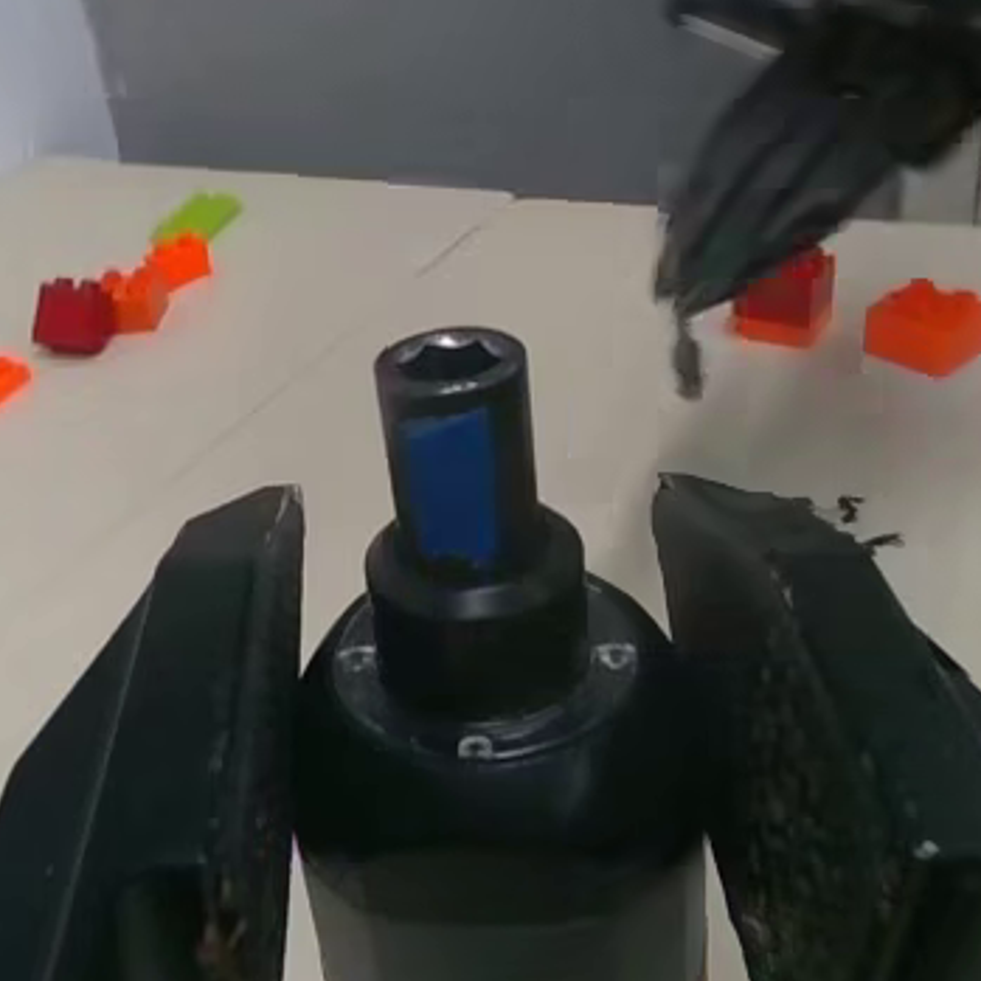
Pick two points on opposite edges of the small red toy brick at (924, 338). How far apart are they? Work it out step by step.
Actual size ≈ 3.0 cm
Edge pixels: (916, 369), (938, 287)
Size in pixels = √((938 − 916)² + (369 − 287)²) = 85 px
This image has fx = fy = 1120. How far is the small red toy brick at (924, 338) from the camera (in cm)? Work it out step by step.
Distance from the camera = focal length × actual size ÷ size in pixels = 1120 × 3.0 ÷ 85 = 39.5 cm
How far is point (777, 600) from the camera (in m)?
0.069
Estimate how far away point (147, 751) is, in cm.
6.3
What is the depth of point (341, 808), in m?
0.077
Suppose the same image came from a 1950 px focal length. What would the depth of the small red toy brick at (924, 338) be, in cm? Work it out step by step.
Distance from the camera = focal length × actual size ÷ size in pixels = 1950 × 3.0 ÷ 85 = 68.8 cm
